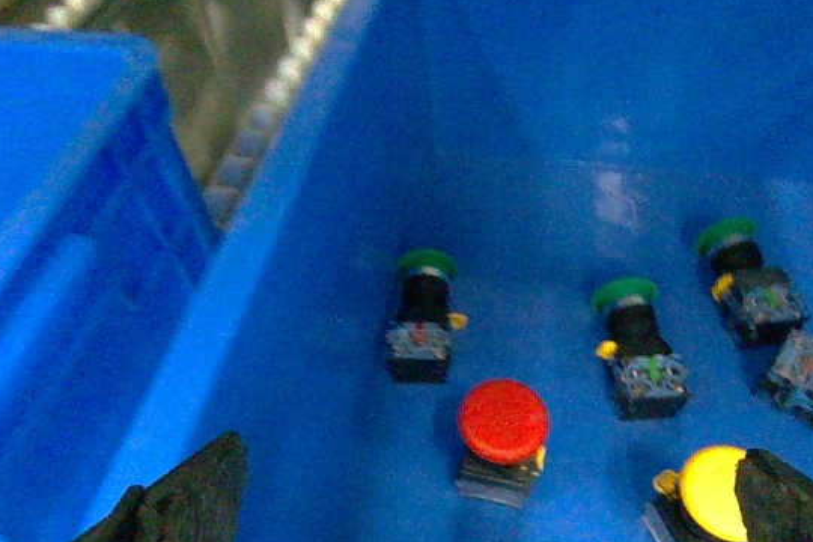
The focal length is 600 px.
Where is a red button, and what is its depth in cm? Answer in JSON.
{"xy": [505, 422], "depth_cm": 27.7}
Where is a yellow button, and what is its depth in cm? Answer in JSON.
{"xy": [709, 471], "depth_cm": 24.9}
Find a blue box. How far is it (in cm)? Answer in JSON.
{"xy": [83, 235], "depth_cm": 24.4}
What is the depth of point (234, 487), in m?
0.10
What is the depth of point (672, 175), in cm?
46.0
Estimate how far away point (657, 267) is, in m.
0.41
